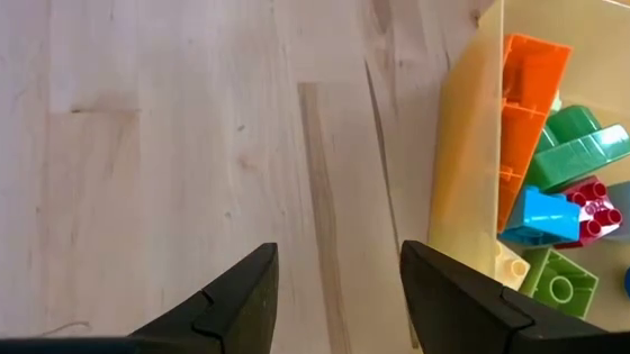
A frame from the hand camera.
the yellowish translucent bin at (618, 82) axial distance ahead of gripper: 5.8 inches
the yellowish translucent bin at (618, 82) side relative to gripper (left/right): Right
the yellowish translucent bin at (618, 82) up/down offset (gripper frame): Up: 1.8 inches
